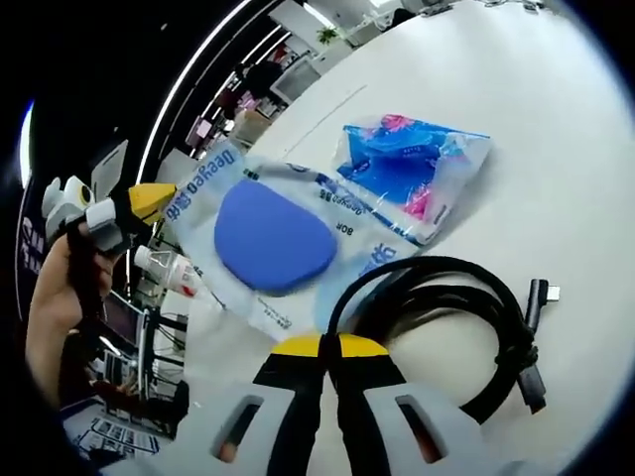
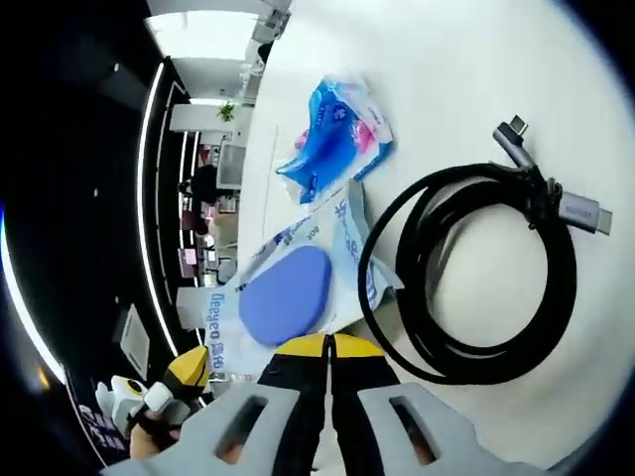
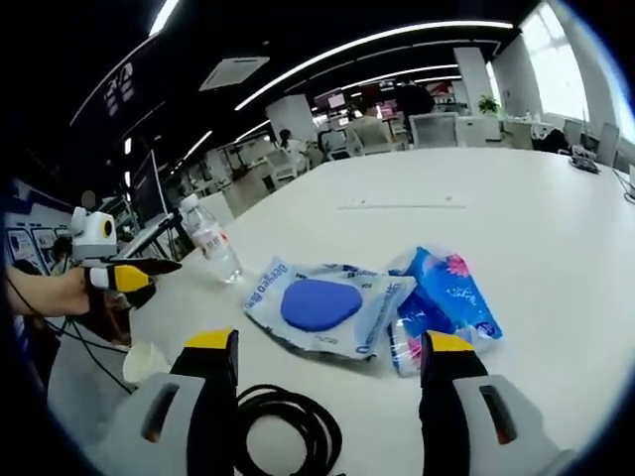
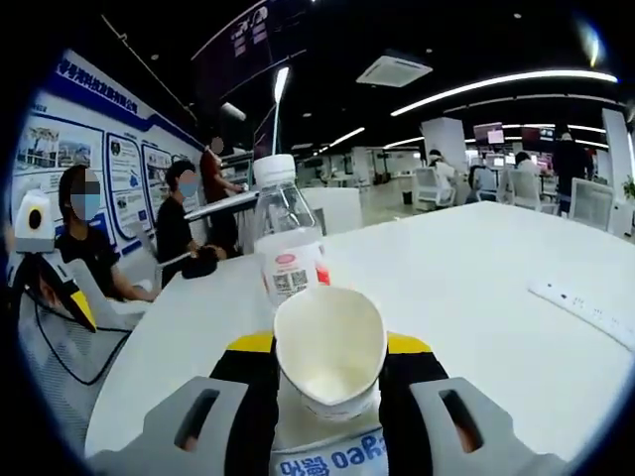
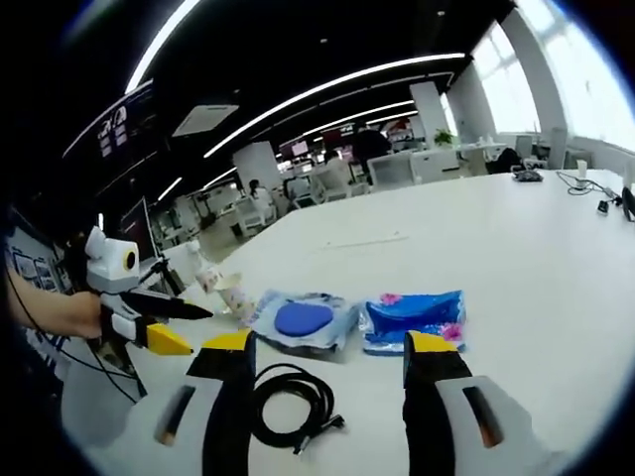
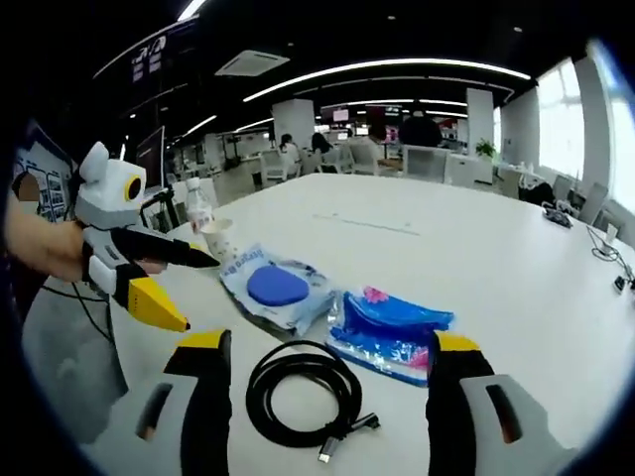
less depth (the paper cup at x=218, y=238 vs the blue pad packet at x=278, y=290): the blue pad packet
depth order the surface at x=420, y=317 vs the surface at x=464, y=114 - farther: the surface at x=464, y=114
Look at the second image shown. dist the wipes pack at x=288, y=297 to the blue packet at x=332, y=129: 152 mm
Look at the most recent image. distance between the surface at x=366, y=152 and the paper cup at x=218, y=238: 2455 mm
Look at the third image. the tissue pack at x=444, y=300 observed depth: 181 mm
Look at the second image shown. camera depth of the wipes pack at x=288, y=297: 168 mm
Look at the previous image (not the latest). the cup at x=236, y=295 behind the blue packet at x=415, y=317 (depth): 127 mm
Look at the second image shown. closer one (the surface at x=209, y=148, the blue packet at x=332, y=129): the blue packet at x=332, y=129
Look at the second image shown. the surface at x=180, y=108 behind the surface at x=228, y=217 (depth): 1263 mm
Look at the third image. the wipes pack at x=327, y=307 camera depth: 231 mm
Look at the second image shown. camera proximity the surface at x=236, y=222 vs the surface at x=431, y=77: the surface at x=431, y=77
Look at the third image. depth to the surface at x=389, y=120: 2774 mm
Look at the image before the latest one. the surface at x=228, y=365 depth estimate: 68 mm
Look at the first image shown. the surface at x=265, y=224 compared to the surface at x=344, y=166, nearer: the surface at x=265, y=224
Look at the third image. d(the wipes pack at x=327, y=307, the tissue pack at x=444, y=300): 128 mm
